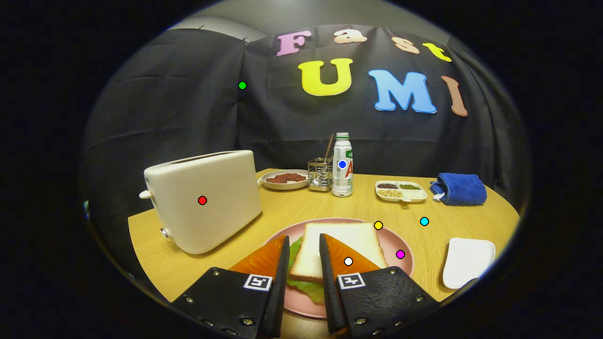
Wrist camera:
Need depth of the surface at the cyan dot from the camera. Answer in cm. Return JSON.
{"estimate_cm": 24}

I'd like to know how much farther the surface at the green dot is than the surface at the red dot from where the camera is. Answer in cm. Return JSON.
{"estimate_cm": 59}

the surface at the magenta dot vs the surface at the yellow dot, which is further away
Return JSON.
{"estimate": "surface at the yellow dot"}

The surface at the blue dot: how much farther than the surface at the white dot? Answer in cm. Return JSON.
{"estimate_cm": 32}

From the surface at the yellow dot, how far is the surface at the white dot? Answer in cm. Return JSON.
{"estimate_cm": 15}

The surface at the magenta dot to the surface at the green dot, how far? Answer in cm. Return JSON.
{"estimate_cm": 115}

